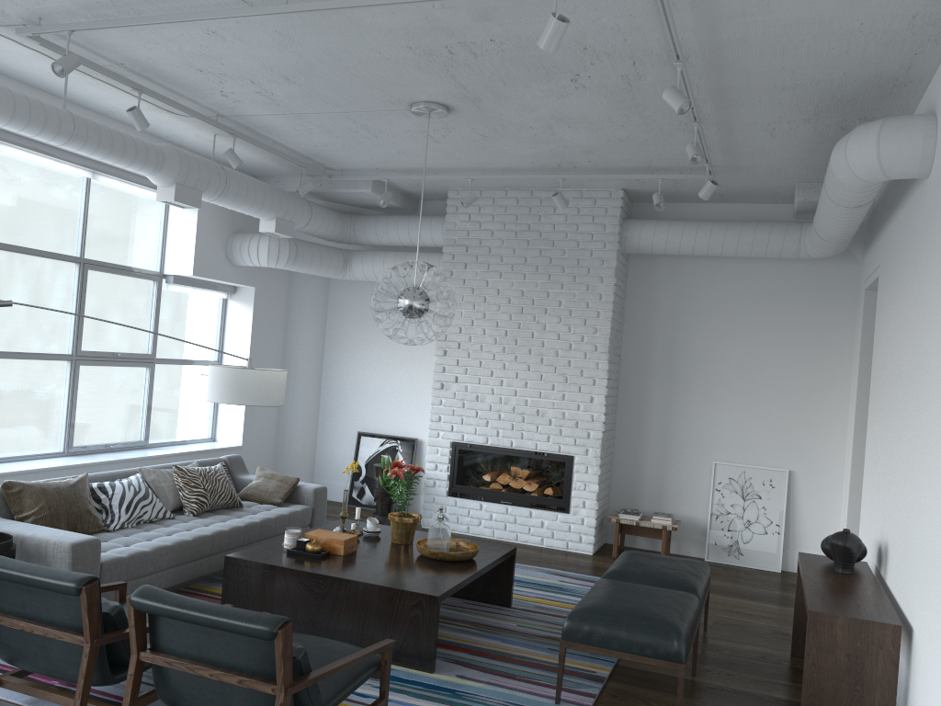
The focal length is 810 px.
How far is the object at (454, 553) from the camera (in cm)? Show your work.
Edges: (417, 549), (478, 549)
Real span ≈ 37.6 cm
Span in pixels = 478 - 417 = 61 px
Distance from the camera = focal length · real span / span in pixels = 810 · 37.6 / 61 = 499.3 cm
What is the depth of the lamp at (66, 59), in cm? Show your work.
Edges: (69, 38), (51, 69)
Real span ≈ 18.8 cm
Span in pixels = √((69 - 51)² + (69 - 38)²) = 36 px
Distance from the camera = focal length · real span / span in pixels = 810 · 18.8 / 36 = 423.0 cm
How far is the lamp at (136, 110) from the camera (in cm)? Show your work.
Edges: (139, 92), (147, 128)
Real span ≈ 23.1 cm
Span in pixels = √((147 - 139)² + (128 - 92)²) = 37 px
Distance from the camera = focal length · real span / span in pixels = 810 · 23.1 / 37 = 505.7 cm
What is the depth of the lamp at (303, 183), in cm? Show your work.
Edges: (304, 170), (297, 192)
Real span ≈ 19.9 cm
Span in pixels = √((304 - 297)² + (192 - 170)²) = 23 px
Distance from the camera = focal length · real span / span in pixels = 810 · 19.9 / 23 = 700.8 cm
